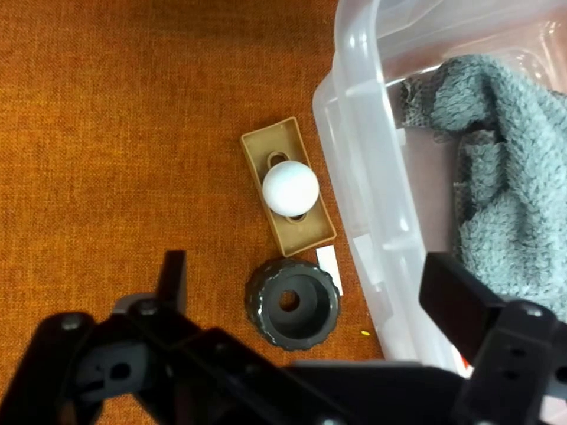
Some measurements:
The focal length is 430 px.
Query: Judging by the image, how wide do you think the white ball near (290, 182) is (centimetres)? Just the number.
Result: 3.6
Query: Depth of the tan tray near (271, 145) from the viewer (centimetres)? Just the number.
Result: 30.5
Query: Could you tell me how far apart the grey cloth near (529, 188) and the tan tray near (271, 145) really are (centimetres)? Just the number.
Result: 15.9
